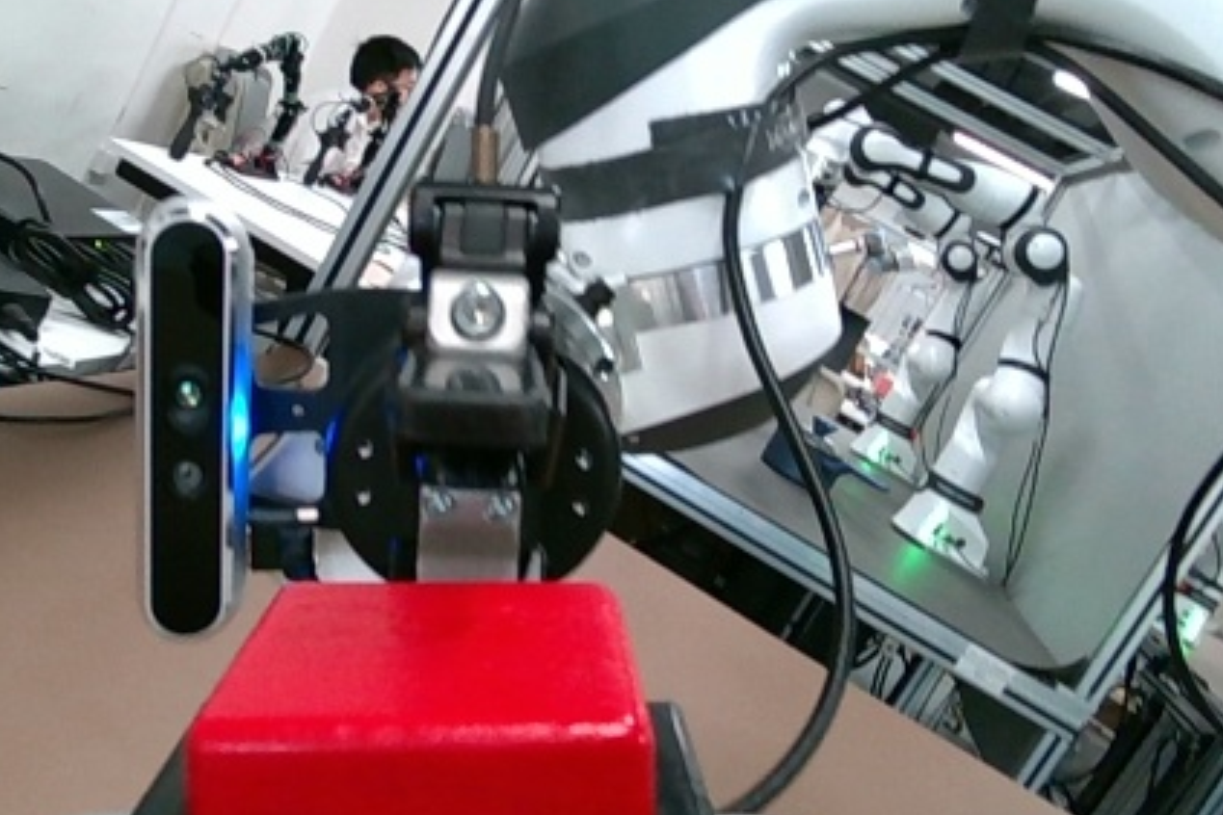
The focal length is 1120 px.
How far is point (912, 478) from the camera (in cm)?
295.6
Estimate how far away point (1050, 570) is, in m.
2.129
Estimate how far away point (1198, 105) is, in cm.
39.4
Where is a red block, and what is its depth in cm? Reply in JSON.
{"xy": [420, 758], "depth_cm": 11.6}
